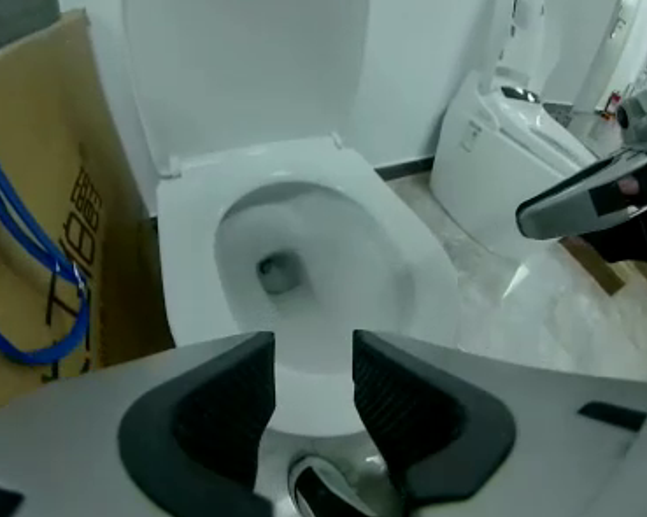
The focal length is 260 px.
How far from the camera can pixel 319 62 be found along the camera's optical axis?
34.6 centimetres

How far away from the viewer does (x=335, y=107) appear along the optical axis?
423mm

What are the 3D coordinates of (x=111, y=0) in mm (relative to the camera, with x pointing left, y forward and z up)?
(398, 257, 453)

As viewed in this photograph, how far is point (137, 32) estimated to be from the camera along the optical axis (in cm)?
20.7

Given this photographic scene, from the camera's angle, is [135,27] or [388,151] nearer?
[135,27]

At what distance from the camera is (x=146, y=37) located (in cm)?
21.7

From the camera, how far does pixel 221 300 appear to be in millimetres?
282

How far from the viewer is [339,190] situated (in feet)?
1.38

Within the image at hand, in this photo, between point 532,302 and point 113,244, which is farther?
point 532,302

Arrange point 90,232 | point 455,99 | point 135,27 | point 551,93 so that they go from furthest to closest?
point 551,93
point 455,99
point 90,232
point 135,27

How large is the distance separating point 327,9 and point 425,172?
39.20 inches

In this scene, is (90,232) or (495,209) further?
(495,209)

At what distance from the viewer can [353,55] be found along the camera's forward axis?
357 millimetres

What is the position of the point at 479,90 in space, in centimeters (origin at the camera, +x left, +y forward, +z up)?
(-54.6, 71.5, 55.1)

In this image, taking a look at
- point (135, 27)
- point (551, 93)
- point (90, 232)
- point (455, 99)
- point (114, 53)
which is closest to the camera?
point (135, 27)

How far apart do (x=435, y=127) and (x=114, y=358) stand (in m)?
1.20

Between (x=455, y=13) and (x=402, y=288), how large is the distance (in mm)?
891

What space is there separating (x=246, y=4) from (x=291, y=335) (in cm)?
53.4

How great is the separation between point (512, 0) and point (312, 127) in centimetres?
85.7

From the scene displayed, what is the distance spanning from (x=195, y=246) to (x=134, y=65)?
252 millimetres

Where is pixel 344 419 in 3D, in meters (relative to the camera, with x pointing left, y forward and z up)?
(-0.020, 0.234, -0.149)

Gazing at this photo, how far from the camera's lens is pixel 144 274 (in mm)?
517

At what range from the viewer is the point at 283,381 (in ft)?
0.81
